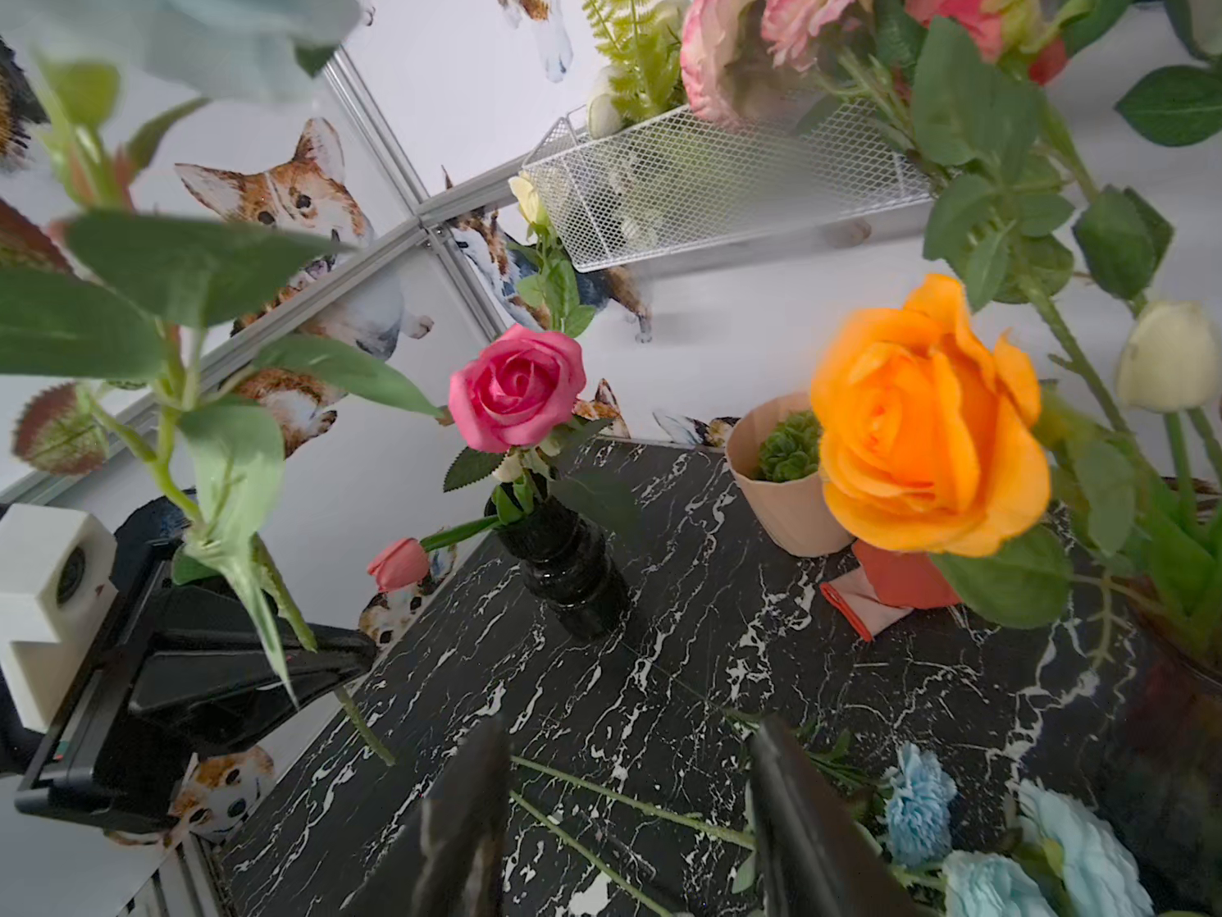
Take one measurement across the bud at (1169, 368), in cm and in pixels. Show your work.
Actual span ≈ 4.1 cm
Edge pixels: (1169, 302), (1169, 412)
Apparent span = 412 - 302 = 110 px
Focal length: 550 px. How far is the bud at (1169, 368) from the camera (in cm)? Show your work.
Distance from the camera = focal length * actual span / apparent span = 550 * 4.1 / 110 = 20.5 cm
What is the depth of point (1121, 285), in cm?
24.2
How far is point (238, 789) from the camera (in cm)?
72.9
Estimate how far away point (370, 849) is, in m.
0.567
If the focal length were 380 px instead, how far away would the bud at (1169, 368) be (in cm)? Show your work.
Distance from the camera = focal length * actual span / apparent span = 380 * 4.1 / 110 = 14.2 cm
